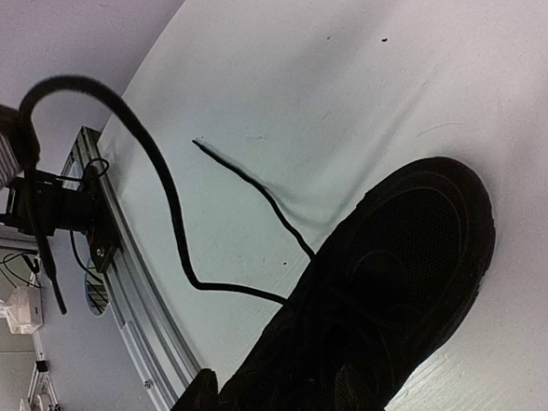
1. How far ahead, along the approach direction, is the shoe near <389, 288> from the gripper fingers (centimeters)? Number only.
5.5
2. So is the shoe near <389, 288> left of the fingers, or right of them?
right
